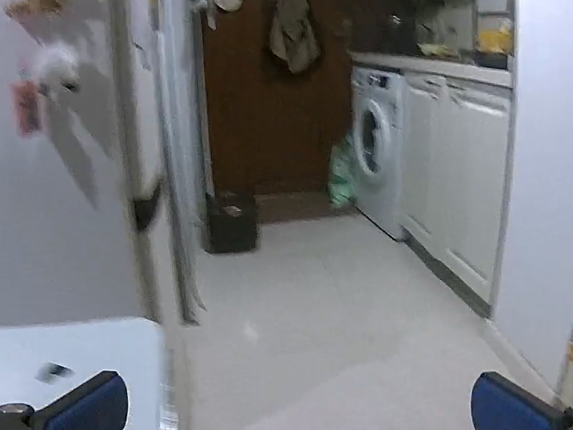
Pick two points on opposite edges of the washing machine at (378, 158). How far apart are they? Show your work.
True span ~ 83.2 cm
Opposite edges: (378, 70), (378, 226)
Apparent span = 226 - 70 = 156 px
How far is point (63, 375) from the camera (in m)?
0.415
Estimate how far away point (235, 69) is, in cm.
288.7
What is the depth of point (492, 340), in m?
1.709
